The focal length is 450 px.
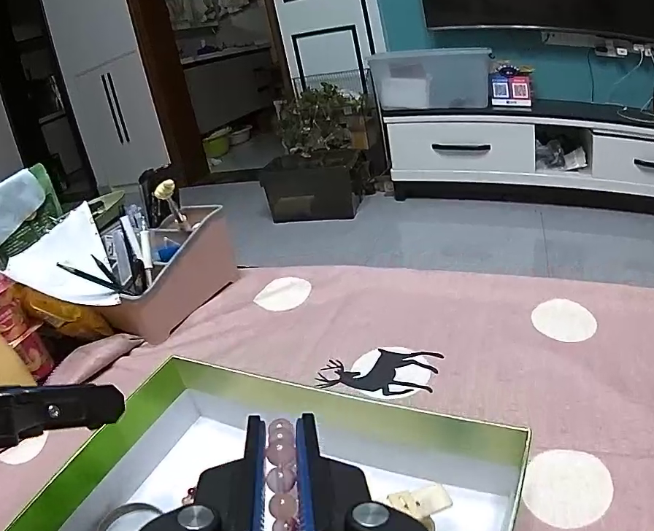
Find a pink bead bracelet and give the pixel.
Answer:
(280,486)

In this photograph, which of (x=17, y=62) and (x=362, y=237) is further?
(x=17, y=62)

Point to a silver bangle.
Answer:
(129,516)

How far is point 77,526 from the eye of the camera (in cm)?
24.8

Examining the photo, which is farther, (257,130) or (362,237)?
(257,130)

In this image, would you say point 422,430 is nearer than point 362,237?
Yes

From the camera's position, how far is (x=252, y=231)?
1.898m

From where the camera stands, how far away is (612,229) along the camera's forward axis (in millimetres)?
1456

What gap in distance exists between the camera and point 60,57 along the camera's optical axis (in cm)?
247.9

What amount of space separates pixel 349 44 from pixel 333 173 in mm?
691

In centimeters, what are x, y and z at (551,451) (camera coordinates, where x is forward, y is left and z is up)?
(28.7, -17.3, -13.4)

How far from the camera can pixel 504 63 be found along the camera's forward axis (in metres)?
1.714

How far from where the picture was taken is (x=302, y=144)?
1.992 m

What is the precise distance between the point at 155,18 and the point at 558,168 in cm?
233.9

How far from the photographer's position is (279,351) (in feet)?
1.472

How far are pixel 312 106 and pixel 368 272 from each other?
153.9 centimetres

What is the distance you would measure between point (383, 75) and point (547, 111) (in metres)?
0.659

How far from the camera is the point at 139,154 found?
2693 mm

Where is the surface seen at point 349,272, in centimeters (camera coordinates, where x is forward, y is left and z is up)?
(55.8, -2.9, -0.8)
